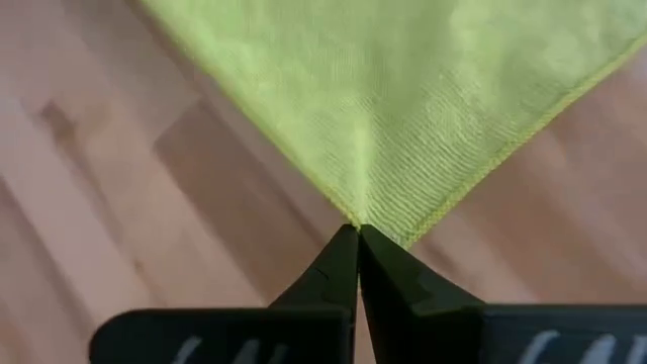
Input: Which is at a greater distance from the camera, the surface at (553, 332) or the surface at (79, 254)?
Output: the surface at (79, 254)
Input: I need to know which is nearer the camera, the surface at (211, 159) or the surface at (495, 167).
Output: the surface at (495, 167)
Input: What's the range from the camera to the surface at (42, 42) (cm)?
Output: 18.2 centimetres
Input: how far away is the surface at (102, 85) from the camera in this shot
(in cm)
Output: 17.4 centimetres
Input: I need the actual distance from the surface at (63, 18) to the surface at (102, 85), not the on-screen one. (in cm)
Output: 4.6 centimetres
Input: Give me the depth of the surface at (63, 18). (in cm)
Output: 17.9 centimetres
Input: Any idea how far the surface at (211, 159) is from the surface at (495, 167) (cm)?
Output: 13.1 centimetres
